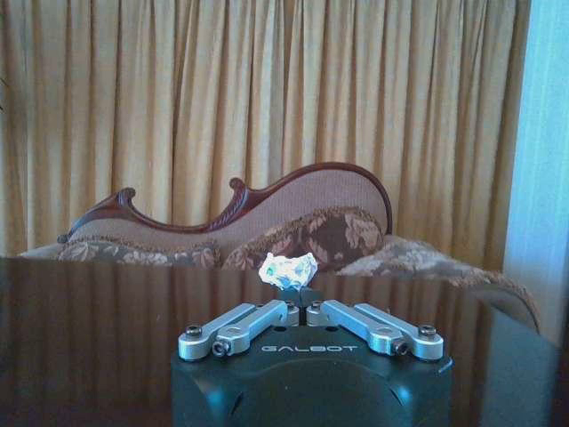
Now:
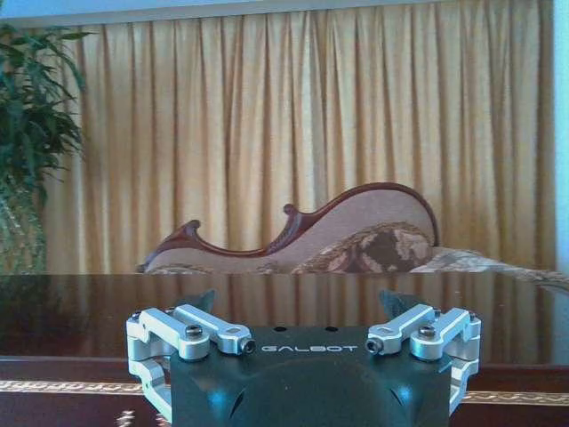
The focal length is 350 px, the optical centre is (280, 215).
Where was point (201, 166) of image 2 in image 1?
[145, 128]
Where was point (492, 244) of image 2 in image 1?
[444, 235]
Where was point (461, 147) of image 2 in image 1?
[425, 132]
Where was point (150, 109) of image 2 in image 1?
[88, 56]
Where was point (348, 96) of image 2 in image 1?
[312, 65]
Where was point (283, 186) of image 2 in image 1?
[234, 158]
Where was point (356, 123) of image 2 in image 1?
[318, 95]
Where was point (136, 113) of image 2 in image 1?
[71, 59]
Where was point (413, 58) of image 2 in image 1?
[386, 30]
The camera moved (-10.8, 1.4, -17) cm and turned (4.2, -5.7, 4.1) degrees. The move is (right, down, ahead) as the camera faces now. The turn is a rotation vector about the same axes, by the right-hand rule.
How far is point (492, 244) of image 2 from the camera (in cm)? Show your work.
In image 1: (444, 235)
Lens distortion: small
With the camera's turn undone = (444, 235) rotated by (-4.2, 5.7, -4.1) degrees = (492, 249)
Parallax in y = 249 - 244 = 5 px, too small to triangulate
Depth by eye: about 236.2 cm
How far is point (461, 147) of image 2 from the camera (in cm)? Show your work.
In image 1: (425, 132)
Lens distortion: small
With the camera's turn undone = (425, 132) rotated by (-4.2, 5.7, -4.1) degrees = (459, 144)
Parallax in y = 144 - 147 = -3 px, too small to triangulate
Depth by eye: about 244.8 cm
